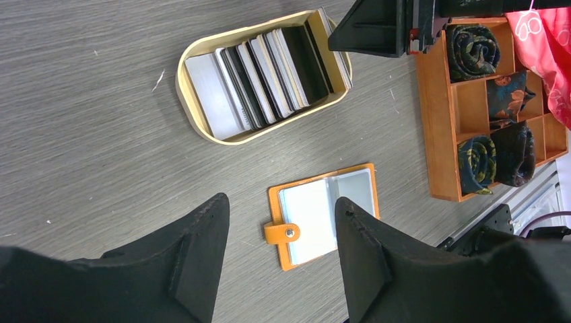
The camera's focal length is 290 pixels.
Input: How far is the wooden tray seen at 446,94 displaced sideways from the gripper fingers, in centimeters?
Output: Approximately 23 centimeters to the right.
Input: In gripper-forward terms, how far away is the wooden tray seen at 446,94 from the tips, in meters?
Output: 0.25 meters forward.
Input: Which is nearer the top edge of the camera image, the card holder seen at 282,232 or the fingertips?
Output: The fingertips are closer to the top edge than the card holder seen at 282,232.
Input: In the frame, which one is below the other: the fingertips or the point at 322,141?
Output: The fingertips appear below the point at 322,141 in the frame.
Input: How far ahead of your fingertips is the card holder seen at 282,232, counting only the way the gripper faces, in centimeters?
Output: That'd be 7 centimeters.
